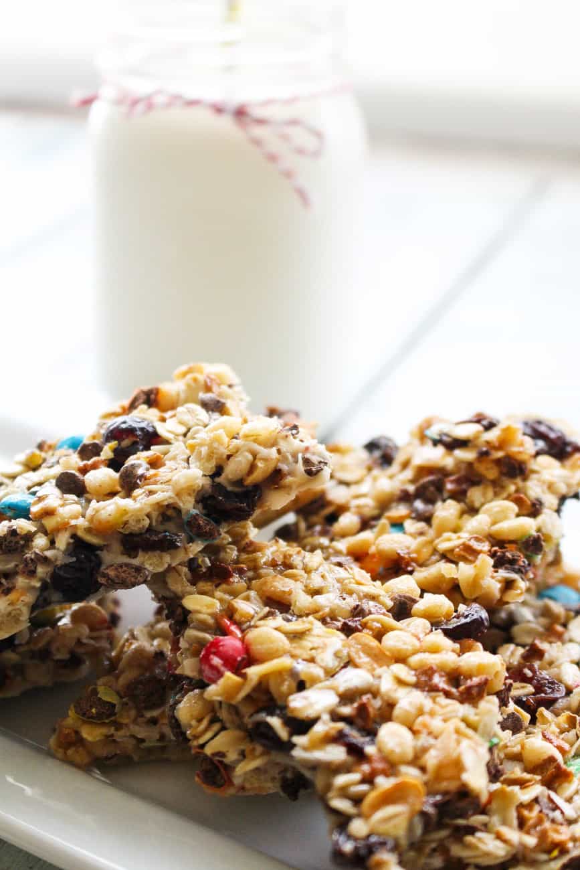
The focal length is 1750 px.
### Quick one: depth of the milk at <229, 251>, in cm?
roughly 47.6cm

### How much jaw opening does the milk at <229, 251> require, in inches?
roughly 3.1in

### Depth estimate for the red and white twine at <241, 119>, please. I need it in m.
roughly 0.463m

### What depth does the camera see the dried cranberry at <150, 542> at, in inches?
roughly 13.5in

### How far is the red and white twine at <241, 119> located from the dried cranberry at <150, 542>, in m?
roughly 0.160m

